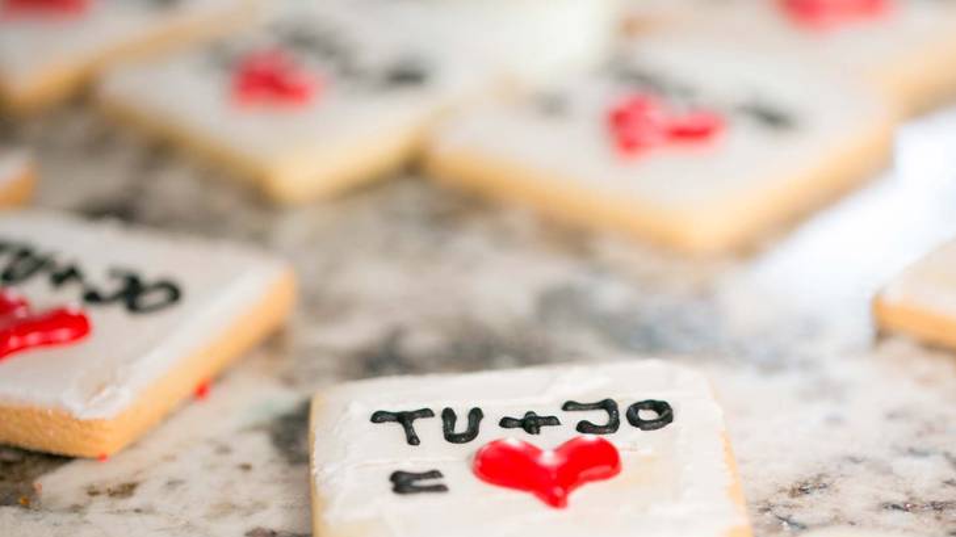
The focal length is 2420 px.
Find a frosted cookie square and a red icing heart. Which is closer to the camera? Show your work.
Frosted cookie square: at (669, 146), depth: about 43.9 cm
Red icing heart: at (548, 466), depth: about 34.5 cm
Depths: 34.5 < 43.9
Answer: red icing heart
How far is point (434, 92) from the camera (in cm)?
47.0
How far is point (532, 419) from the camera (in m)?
0.359
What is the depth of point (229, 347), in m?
0.395
